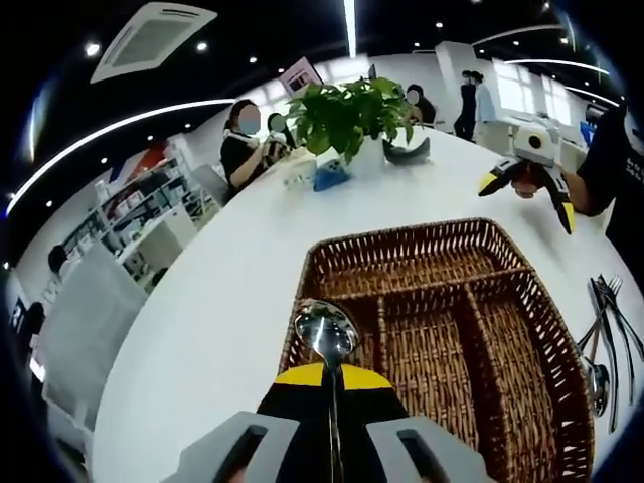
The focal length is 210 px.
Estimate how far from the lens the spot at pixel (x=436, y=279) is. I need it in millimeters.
230 millimeters
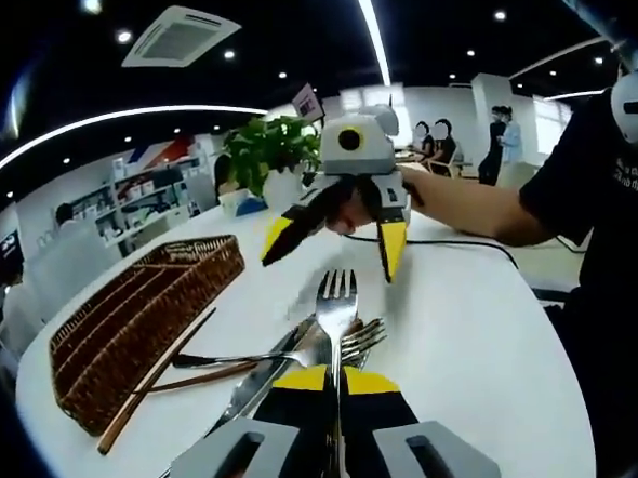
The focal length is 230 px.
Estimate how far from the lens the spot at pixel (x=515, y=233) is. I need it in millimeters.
250 millimeters
